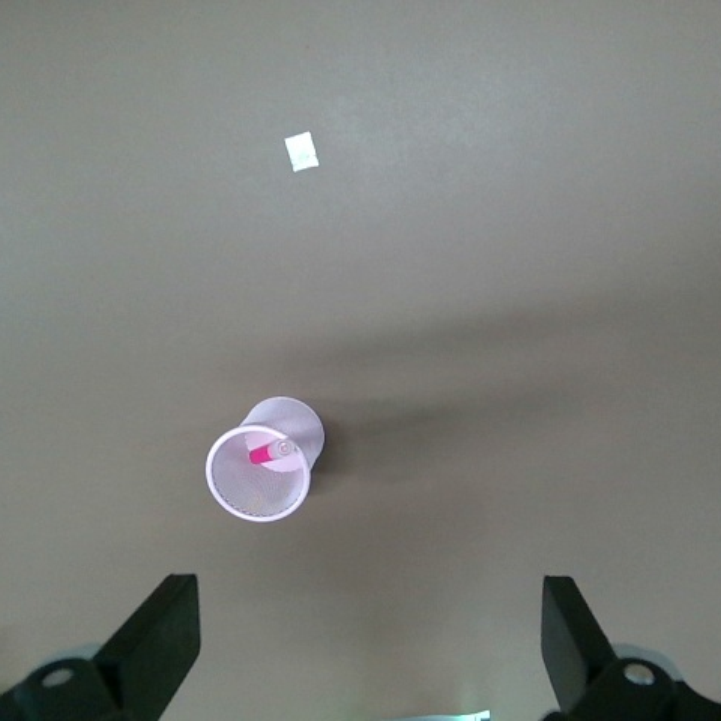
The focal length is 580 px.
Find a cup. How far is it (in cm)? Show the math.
Location: (233, 487)
Endpoints: (223, 505), (319, 418)
Size in pixels = sqrt((319 - 223)^2 + (505 - 418)^2) = 130 px
True size ≈ 12.3 cm
Distance from the camera = focal length * true size / size in pixels = 580 * 12.3 / 130 = 54.9 cm
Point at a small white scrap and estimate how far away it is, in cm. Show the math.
Location: (302, 150)
Endpoints: (296, 134), (306, 168)
Size in pixels = sqrt((306 - 296)^2 + (168 - 134)^2) = 35 px
True size ≈ 3.1 cm
Distance from the camera = focal length * true size / size in pixels = 580 * 3.1 / 35 = 51.4 cm
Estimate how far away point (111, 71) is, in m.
0.512
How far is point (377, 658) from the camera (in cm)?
66.9
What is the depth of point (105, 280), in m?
0.561
